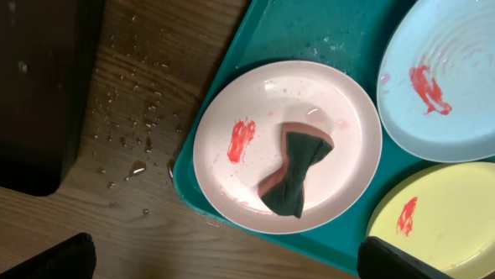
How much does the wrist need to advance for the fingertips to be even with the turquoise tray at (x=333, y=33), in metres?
0.198m
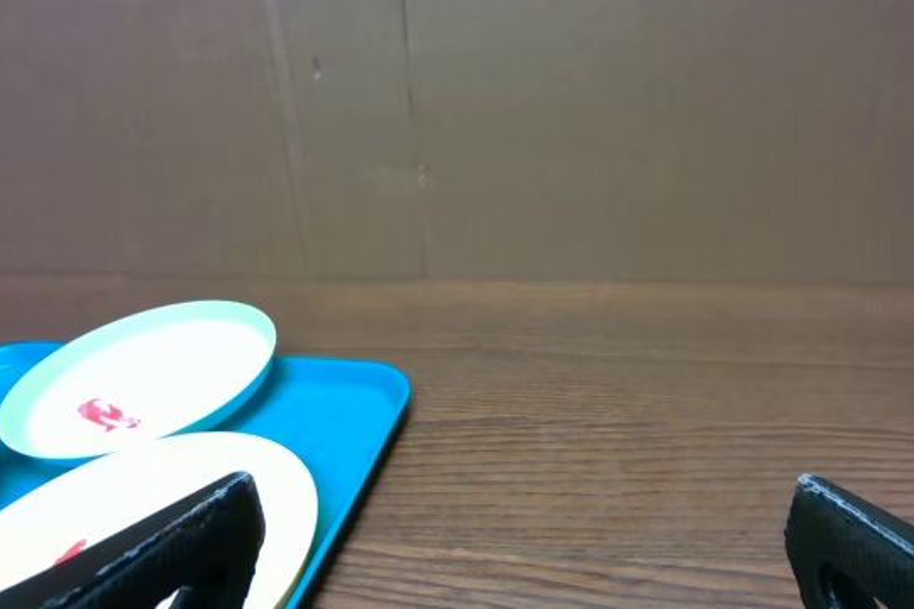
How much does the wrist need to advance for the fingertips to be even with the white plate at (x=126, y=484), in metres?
0.186m
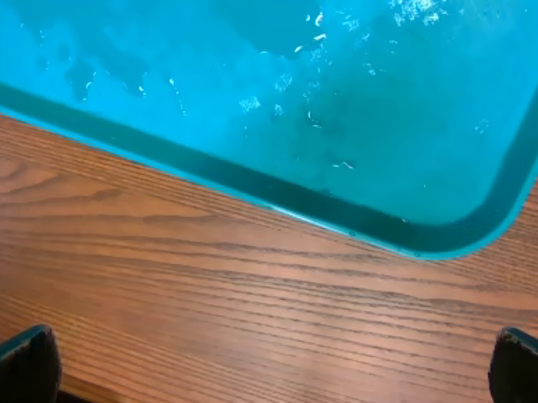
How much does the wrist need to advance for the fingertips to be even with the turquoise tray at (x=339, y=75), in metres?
0.187m
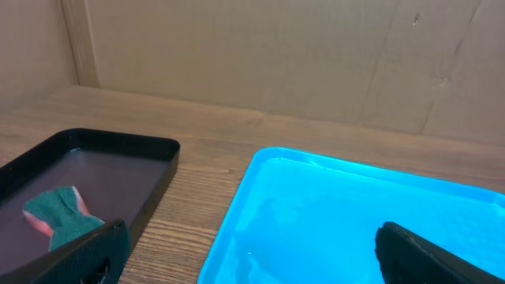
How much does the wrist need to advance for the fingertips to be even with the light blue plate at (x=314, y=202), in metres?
0.213m
